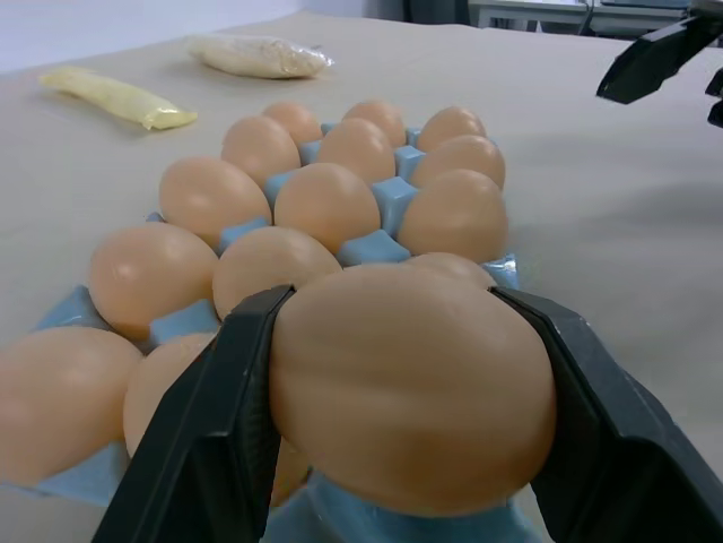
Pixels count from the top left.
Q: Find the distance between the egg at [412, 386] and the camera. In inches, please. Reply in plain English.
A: The egg at [412, 386] sits about 2.6 in away.
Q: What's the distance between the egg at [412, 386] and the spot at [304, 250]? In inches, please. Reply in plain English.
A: It's about 3.4 in.
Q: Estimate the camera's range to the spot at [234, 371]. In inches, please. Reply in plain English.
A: It's about 2.6 in away.
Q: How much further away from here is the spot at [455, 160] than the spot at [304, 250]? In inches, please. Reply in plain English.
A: Something like 2.8 in.
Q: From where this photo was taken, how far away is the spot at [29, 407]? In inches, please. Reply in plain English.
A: 4.1 in or so.
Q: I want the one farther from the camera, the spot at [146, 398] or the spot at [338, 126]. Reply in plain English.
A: The spot at [338, 126] is farther.
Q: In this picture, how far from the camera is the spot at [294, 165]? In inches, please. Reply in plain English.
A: 9.2 in from the camera.
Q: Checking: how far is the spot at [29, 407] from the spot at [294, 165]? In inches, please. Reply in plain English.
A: ~6.4 in
